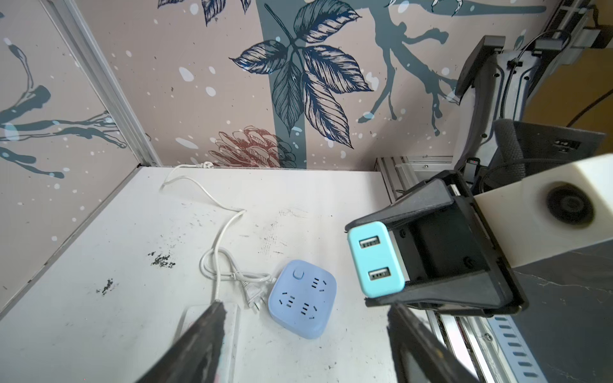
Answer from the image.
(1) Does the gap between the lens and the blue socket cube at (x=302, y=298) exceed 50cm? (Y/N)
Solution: N
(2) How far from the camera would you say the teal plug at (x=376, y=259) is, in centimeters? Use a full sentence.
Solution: Seen from the camera, the teal plug at (x=376, y=259) lies at a depth of 13.0cm.
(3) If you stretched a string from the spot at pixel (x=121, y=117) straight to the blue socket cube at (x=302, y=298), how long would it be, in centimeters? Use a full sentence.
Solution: Taking depth into account, the spot at pixel (x=121, y=117) and the blue socket cube at (x=302, y=298) are 65.2cm apart.
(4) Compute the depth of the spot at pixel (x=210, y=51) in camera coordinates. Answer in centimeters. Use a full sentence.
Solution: From the viewpoint of this photo, the spot at pixel (x=210, y=51) is 47.9cm away.
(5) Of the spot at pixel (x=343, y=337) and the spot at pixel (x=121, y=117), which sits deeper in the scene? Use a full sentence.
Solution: Between the spot at pixel (x=343, y=337) and the spot at pixel (x=121, y=117), the greater distance from the camera belongs to the spot at pixel (x=121, y=117).
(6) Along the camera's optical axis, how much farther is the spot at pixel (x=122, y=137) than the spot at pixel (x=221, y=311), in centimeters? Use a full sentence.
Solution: Measured from the camera, the spot at pixel (x=122, y=137) sits behind the spot at pixel (x=221, y=311) by 52.6cm.
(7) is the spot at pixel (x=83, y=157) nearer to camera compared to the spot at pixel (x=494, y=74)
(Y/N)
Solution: N
